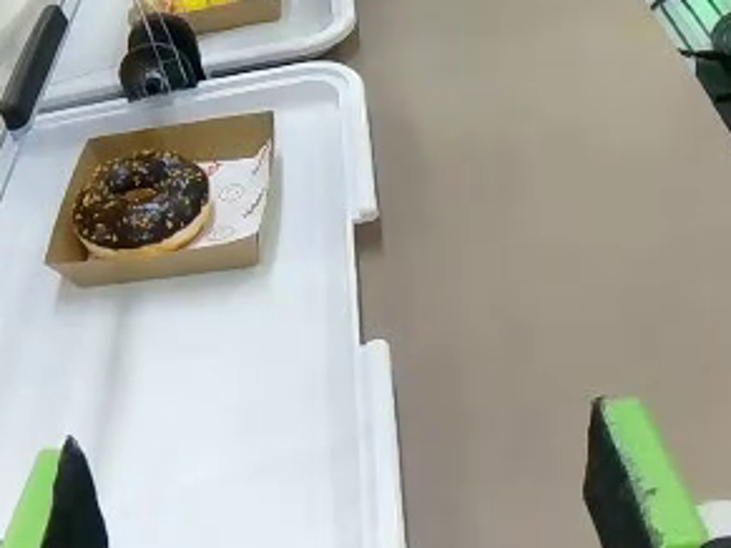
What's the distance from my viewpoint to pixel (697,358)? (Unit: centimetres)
It's about 46.3 centimetres away.
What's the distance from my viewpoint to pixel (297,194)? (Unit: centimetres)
It's about 59.3 centimetres away.
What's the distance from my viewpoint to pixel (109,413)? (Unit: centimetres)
It's about 49.2 centimetres away.
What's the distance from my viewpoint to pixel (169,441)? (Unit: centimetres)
It's about 47.2 centimetres away.
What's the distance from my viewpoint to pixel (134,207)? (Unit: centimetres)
It's about 57.1 centimetres away.
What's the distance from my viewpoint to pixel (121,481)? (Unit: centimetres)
It's about 45.7 centimetres away.
